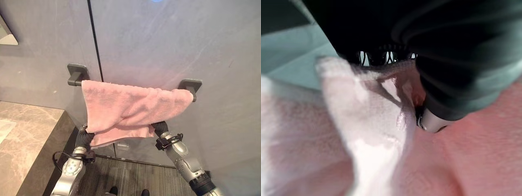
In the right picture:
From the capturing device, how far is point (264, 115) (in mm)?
103

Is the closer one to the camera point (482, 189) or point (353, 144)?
point (353, 144)

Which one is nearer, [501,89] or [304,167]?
[501,89]

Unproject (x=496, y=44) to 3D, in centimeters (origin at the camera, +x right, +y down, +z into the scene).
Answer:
(2.9, -1.7, 3.7)

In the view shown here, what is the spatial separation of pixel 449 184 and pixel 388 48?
0.533 ft

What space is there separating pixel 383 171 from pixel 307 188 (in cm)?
6.6

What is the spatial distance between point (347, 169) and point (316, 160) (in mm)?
28

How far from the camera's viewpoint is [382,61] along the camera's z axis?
95 millimetres

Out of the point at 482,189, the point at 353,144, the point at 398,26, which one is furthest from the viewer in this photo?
the point at 482,189

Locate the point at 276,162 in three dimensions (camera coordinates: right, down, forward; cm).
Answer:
(-9.4, 4.5, 10.2)

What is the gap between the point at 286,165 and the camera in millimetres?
104

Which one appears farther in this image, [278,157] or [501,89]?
[278,157]

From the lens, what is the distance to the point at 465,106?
0.206 feet

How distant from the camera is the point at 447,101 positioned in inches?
2.63

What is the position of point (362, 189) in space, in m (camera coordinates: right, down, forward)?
(-0.025, 0.065, 0.098)

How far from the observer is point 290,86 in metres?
0.11

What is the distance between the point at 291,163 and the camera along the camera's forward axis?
10.6 centimetres

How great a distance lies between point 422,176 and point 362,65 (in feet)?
0.42

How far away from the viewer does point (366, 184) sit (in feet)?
0.32

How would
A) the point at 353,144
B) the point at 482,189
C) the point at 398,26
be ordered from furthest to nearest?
the point at 482,189 → the point at 353,144 → the point at 398,26

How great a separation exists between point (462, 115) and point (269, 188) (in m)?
0.15

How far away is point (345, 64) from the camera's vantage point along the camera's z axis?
0.317ft

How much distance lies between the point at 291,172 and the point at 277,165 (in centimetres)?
1.2
